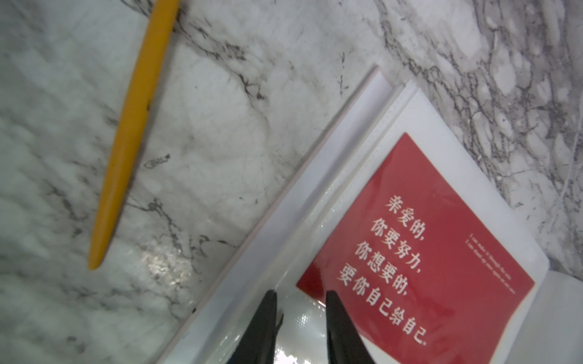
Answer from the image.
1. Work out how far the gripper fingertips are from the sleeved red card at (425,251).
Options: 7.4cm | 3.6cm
7.4cm
